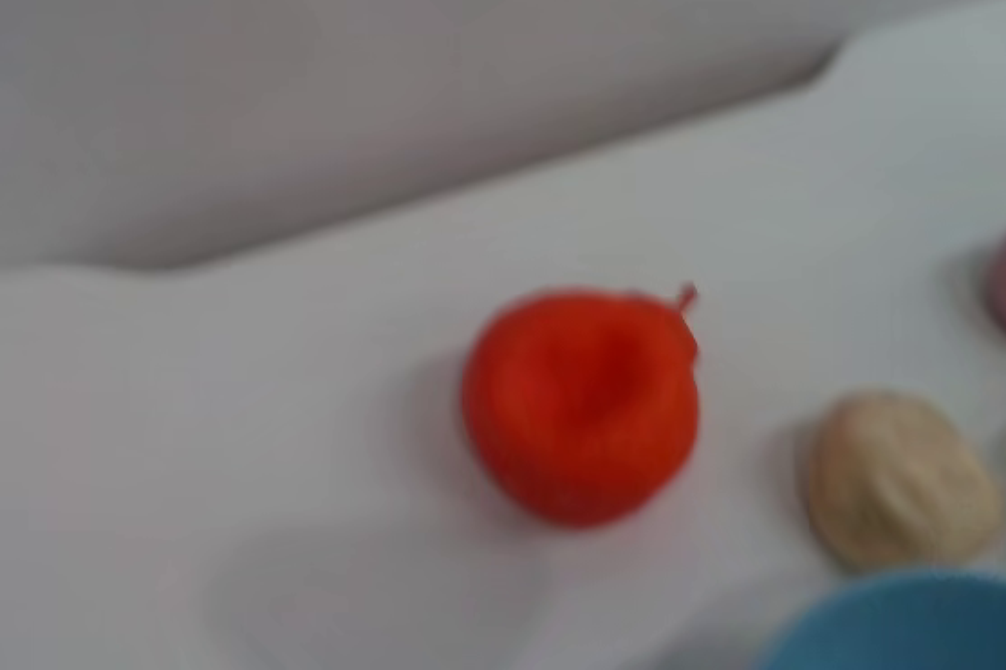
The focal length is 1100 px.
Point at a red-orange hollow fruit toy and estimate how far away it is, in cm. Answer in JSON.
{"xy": [580, 394], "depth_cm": 36.1}
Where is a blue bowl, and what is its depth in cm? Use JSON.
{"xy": [912, 620], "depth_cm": 32.0}
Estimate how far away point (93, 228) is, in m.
0.423
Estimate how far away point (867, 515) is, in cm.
36.7
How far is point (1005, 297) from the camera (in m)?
0.453
